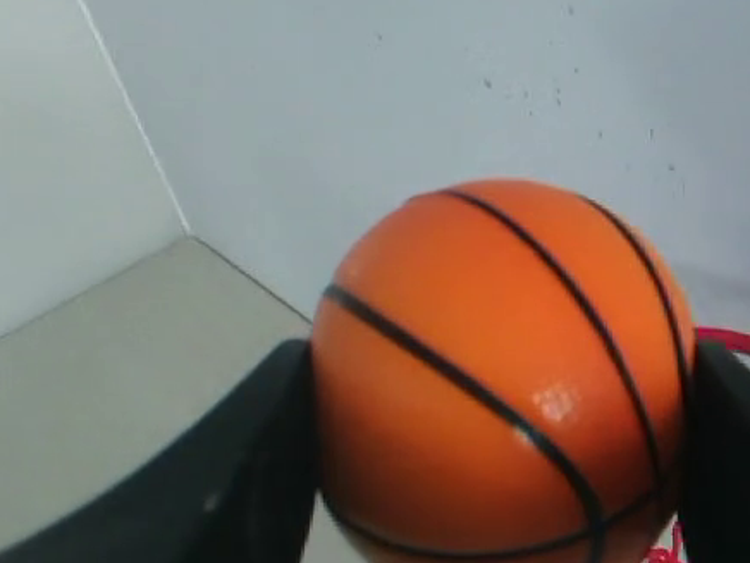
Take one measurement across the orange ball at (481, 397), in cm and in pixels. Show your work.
Real size ~ 4.6 cm
Opposite edges: (319, 411), (686, 381)
Apparent size = sqrt((686 - 319)**2 + (411 - 381)**2) = 368 px
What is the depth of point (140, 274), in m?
0.86
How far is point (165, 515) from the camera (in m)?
0.07
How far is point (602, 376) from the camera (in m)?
0.10
